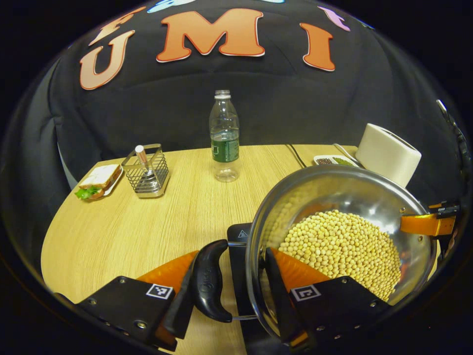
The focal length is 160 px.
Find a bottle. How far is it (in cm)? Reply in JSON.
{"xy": [223, 116], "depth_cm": 29.0}
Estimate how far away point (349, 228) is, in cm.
17.1
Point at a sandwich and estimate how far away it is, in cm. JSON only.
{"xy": [101, 179], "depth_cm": 32.7}
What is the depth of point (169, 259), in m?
0.21
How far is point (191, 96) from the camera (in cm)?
44.5
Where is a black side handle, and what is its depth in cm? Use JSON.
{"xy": [206, 284], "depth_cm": 8.6}
